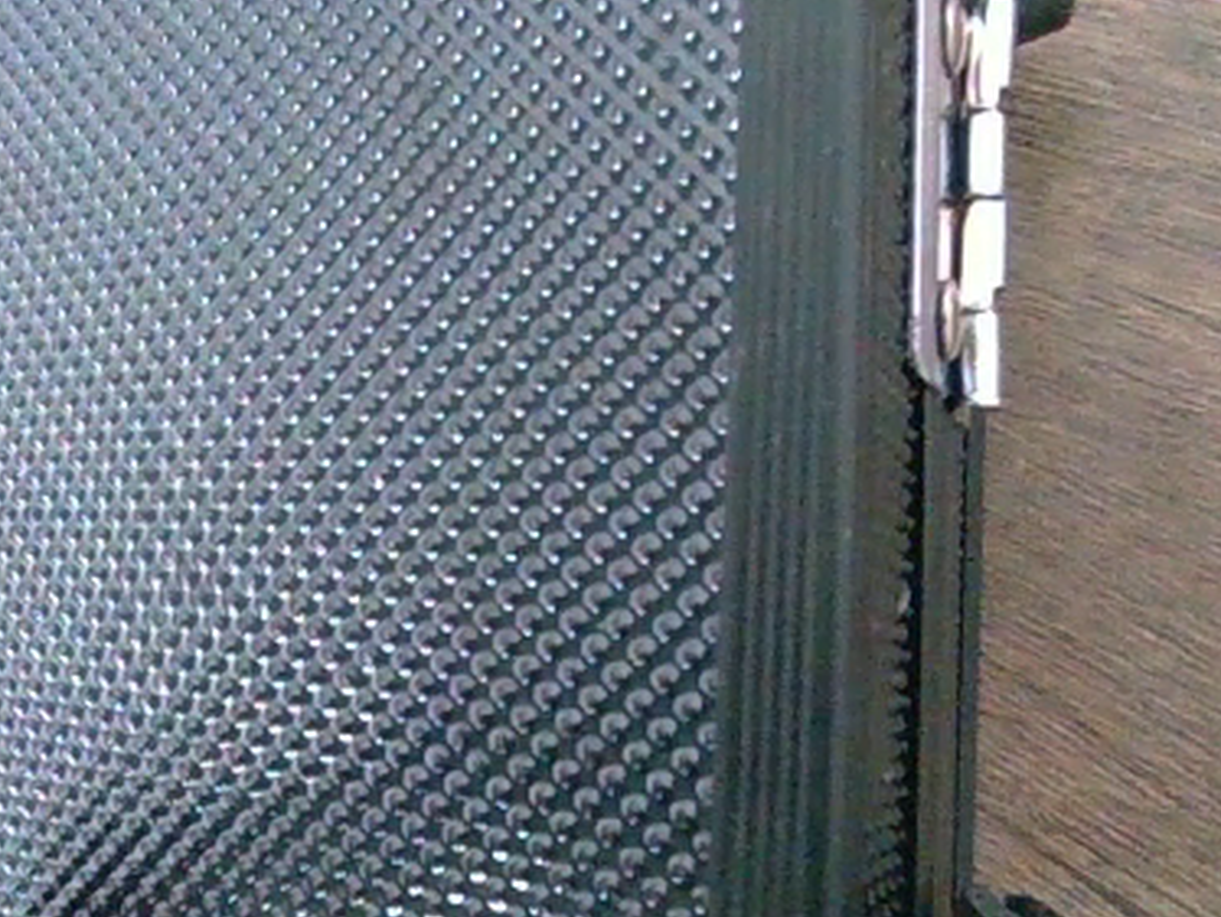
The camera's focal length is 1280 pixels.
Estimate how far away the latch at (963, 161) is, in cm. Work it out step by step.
Actual size ≈ 2.7 cm
Endpoints: (960, 402), (966, 11)
Size in the image = sqrt((966 - 960)^2 + (402 - 11)^2) = 391 px
Depth = focal length * actual size / size in the image = 1280 * 2.7 / 391 = 8.8 cm
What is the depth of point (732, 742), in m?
0.076
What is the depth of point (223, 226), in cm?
9.8
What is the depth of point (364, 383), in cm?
9.1
